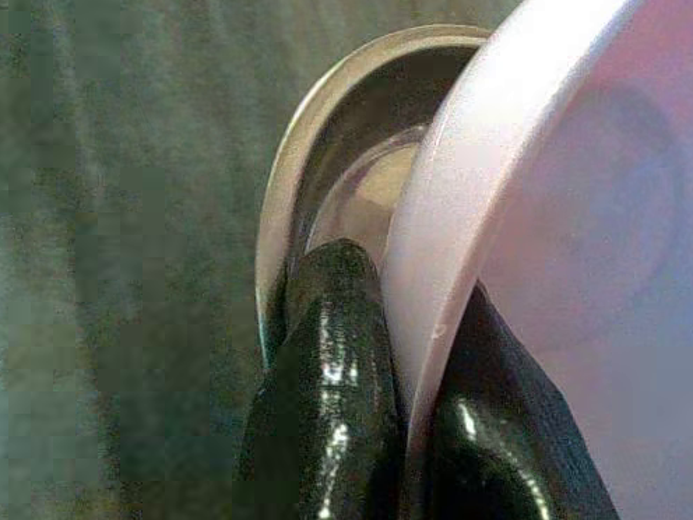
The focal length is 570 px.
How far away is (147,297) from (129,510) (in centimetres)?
4.3

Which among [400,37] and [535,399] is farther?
[400,37]

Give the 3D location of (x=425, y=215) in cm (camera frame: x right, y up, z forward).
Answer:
(1.0, 0.6, 7.1)

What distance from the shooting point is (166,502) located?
11.8 cm

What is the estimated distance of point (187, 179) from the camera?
0.133 meters

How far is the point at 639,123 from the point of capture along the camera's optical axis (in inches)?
4.75

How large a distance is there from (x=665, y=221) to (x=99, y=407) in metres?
0.134

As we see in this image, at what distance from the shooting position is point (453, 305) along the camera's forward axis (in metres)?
0.062

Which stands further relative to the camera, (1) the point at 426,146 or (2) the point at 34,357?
(2) the point at 34,357

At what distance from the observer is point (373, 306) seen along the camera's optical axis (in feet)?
0.237

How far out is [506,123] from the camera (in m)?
0.063

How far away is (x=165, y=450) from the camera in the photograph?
12.0 centimetres

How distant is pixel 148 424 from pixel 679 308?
130 millimetres

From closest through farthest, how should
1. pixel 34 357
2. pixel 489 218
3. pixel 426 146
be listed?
pixel 489 218 < pixel 426 146 < pixel 34 357

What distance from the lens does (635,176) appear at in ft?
0.417

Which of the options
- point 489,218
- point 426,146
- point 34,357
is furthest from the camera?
point 34,357

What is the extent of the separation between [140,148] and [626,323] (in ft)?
0.415

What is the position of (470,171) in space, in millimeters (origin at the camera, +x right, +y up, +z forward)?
(14, 10, 65)

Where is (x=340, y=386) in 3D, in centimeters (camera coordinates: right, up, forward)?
(-0.1, -1.3, 6.1)

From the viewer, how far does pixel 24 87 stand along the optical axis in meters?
0.126

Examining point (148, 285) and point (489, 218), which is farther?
point (148, 285)

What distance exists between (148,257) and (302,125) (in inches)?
1.86
